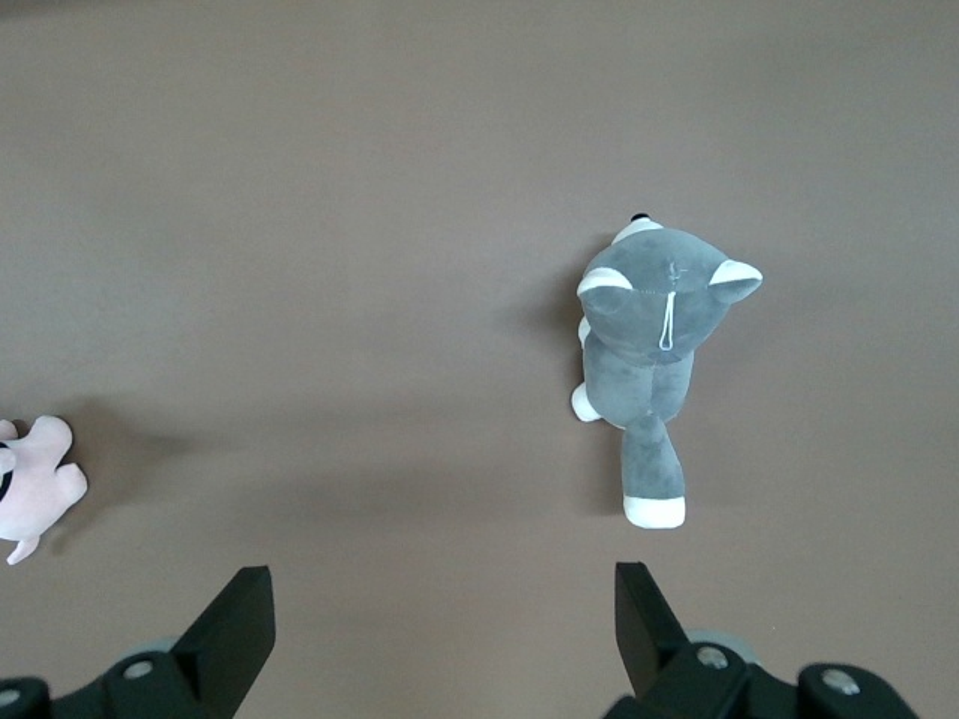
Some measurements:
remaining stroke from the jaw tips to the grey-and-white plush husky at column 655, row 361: 318 mm
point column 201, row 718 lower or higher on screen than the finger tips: Lower
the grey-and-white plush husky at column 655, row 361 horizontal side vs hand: Right
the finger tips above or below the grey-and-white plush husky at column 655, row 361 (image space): Below
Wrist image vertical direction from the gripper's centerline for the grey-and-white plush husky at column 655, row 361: Up
